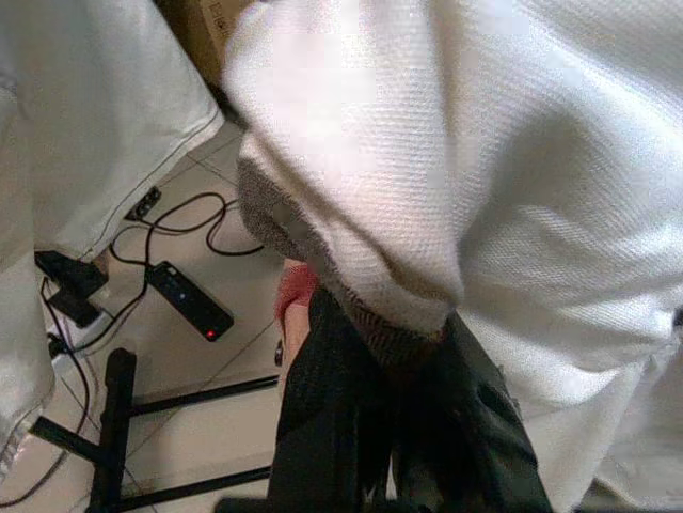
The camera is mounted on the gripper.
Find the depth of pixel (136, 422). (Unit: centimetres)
78.0 cm

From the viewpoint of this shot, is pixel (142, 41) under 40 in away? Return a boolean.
True

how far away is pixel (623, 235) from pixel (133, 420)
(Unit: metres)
0.884 m

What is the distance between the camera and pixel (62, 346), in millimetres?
807 mm

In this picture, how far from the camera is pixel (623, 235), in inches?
2.7 in

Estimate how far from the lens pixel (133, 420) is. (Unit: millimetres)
782 mm

